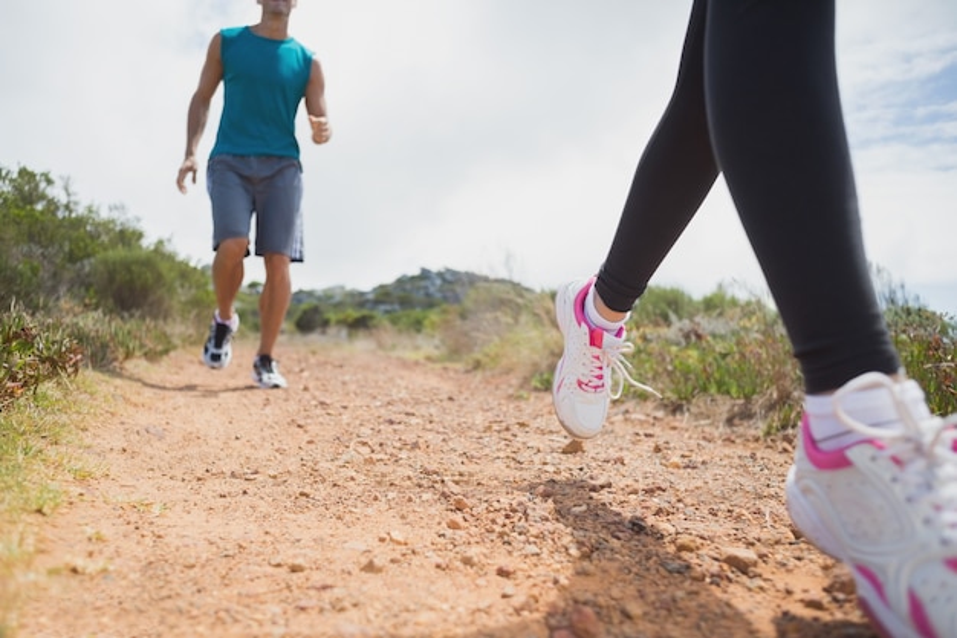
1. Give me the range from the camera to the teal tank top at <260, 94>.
Maybe 13.6 ft.
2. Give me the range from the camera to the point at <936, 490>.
Maybe 6.0 ft.
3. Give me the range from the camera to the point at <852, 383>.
Maybe 6.0 ft.
